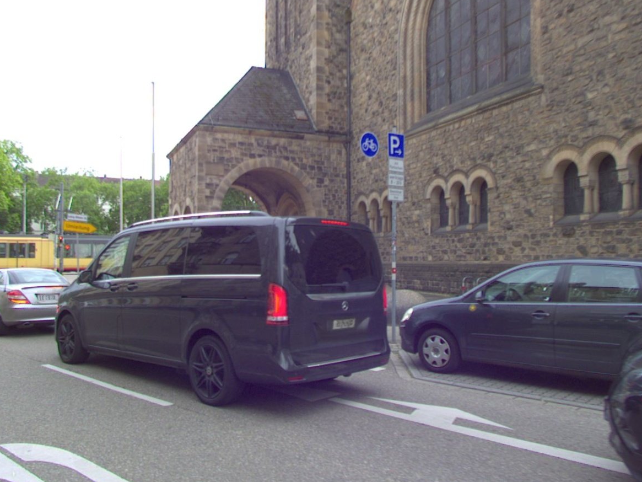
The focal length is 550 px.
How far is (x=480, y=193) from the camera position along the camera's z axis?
1827cm

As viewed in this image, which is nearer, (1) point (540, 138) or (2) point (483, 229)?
(1) point (540, 138)

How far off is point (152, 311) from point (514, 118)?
13.6 meters

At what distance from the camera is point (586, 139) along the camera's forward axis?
47.1 feet

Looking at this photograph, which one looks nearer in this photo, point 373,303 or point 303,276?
point 303,276

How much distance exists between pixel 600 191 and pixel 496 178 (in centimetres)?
321

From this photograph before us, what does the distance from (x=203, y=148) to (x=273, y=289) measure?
18.8m

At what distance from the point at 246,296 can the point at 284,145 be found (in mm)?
19700

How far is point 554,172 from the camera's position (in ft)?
50.0

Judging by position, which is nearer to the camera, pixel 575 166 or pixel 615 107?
pixel 615 107

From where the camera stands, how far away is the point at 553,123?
50.1 feet

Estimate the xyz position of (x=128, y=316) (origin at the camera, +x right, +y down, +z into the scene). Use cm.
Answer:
(-229, 87, 638)

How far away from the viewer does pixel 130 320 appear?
6.31 metres

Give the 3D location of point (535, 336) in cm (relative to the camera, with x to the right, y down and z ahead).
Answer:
(238, 103, 633)

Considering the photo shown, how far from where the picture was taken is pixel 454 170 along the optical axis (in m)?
18.8

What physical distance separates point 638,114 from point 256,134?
14.5 m

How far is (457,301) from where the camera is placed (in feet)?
23.1

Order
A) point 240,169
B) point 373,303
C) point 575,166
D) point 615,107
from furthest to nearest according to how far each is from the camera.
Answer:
point 240,169
point 575,166
point 615,107
point 373,303

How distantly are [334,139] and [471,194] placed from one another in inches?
348

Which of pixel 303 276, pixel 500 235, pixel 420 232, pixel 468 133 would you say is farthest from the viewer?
pixel 420 232

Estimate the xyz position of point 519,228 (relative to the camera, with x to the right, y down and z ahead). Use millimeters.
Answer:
(5629, -358, 16243)

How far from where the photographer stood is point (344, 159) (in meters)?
25.5

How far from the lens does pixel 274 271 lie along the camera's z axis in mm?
4800
